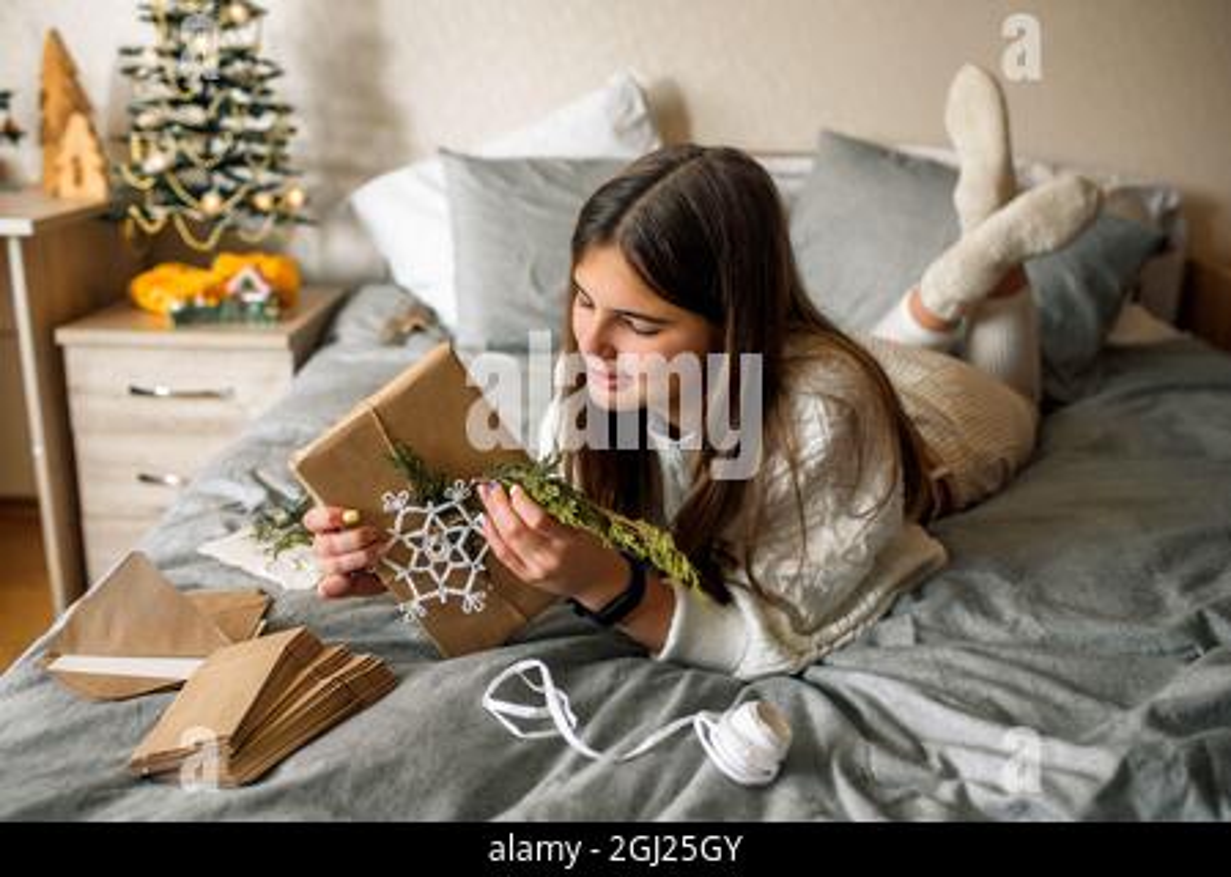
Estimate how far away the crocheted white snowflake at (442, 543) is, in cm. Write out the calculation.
Endpoints: (463, 480), (464, 614)
True size ≈ 10.7 cm
Size in pixels = √((464 - 463)² + (614 - 480)²) = 134 px
Focal length ≈ 1140 px
Depth = focal length × true size / size in pixels = 1140 × 10.7 / 134 = 91.0 cm
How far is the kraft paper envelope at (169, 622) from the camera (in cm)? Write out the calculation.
Endpoints: (57, 627), (264, 625)
True size ≈ 17.1 cm
Size in pixels = √((264 - 57)² + (627 - 625)²) = 207 px
Depth = focal length × true size / size in pixels = 1140 × 17.1 / 207 = 94.2 cm
